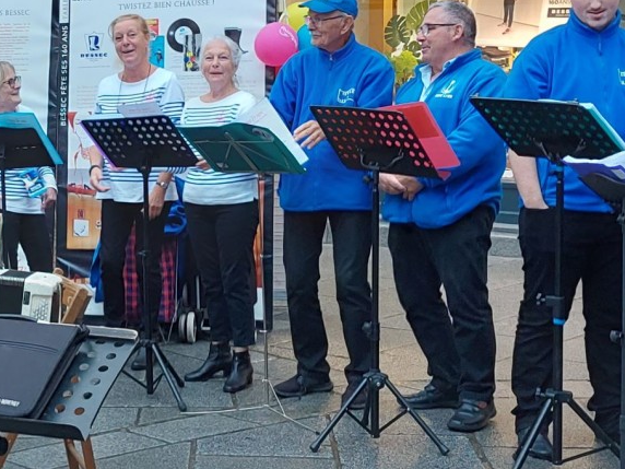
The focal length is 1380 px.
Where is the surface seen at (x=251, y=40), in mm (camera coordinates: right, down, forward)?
(-348, -1104, 7967)

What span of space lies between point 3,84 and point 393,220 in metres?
2.04

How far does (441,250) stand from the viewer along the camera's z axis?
637 centimetres

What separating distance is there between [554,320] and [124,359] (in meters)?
2.41

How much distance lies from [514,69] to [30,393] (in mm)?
3217

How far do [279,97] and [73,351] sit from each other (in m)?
3.60

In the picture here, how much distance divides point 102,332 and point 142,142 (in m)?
2.64

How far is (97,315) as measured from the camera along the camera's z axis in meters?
7.97

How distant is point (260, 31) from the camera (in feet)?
25.8

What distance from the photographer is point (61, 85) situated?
27.3 ft

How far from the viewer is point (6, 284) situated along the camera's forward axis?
16.0 ft

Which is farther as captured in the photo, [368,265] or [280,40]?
[280,40]

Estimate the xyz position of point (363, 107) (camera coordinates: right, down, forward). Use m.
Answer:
(0.21, -0.55, 6.09)

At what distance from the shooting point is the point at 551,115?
14.6 feet

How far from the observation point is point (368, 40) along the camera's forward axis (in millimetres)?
11433

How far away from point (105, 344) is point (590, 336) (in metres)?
3.11

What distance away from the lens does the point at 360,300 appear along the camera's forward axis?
6.70 metres

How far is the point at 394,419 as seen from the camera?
20.6ft

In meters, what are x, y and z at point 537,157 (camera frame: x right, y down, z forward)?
(0.77, -0.27, 5.18)
